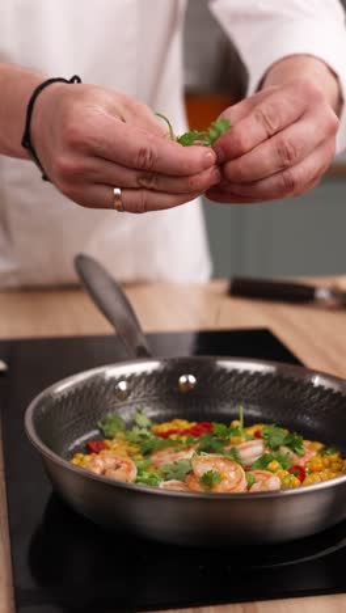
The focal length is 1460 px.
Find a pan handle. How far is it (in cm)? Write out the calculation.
Location: (113, 305)
Endpoints: (80, 254), (146, 356)
Size in the image = sqrt((146 - 80)^2 + (356 - 254)^2) = 121 px
True size: about 11.6 cm
Distance from the camera = focal length * true size / size in the image = 1460 * 11.6 / 121 = 140.0 cm
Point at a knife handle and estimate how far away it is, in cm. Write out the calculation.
Location: (271, 290)
Endpoints: (230, 286), (315, 295)
Size in the image = sqrt((315 - 230)^2 + (295 - 286)^2) = 85 px
True size: about 9.6 cm
Distance from the camera = focal length * true size / size in the image = 1460 * 9.6 / 85 = 164.9 cm
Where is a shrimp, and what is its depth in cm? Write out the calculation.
Location: (220, 469)
Endpoints: (193, 469), (245, 478)
Size in the image = sqrt((245 - 193)^2 + (478 - 469)^2) = 53 px
True size: about 3.8 cm
Distance from the camera = focal length * true size / size in the image = 1460 * 3.8 / 53 = 104.7 cm
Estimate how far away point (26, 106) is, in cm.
121.1
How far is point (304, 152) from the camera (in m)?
1.251
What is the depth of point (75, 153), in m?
1.129
